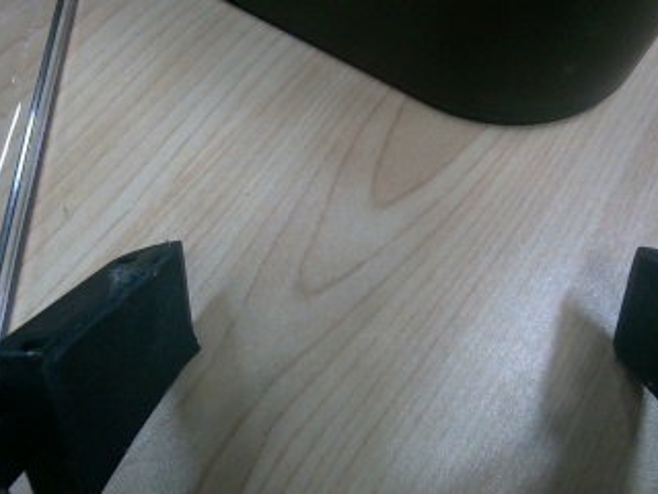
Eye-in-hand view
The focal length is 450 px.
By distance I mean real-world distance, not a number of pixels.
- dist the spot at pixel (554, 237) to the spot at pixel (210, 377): 3 in.
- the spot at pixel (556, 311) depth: 4 in.
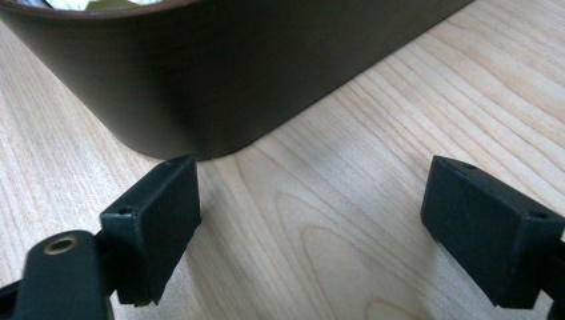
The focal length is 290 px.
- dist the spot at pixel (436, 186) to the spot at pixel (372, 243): 1 in.
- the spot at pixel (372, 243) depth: 4 in.
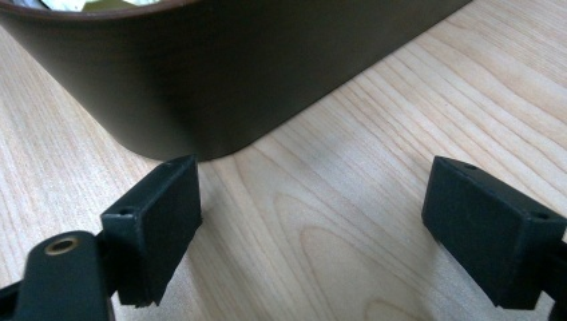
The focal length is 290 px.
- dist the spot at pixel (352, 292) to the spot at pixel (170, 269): 2 in.
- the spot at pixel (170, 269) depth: 3 in.
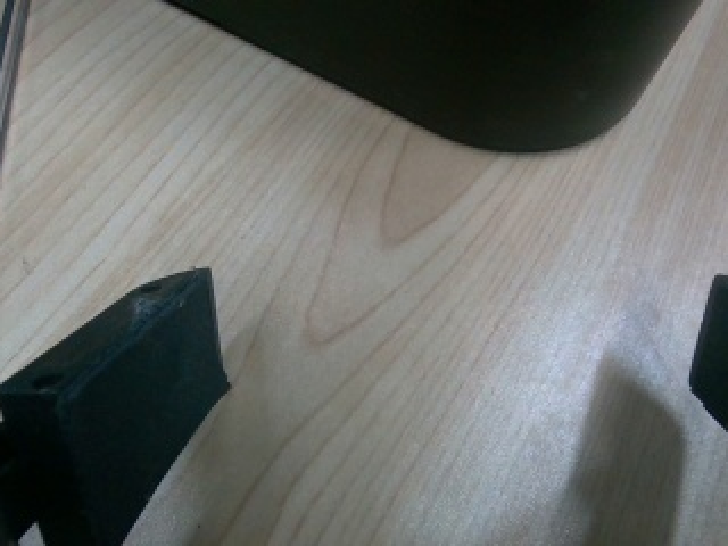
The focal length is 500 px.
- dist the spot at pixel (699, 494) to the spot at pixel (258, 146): 5 in.
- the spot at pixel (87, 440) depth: 2 in.
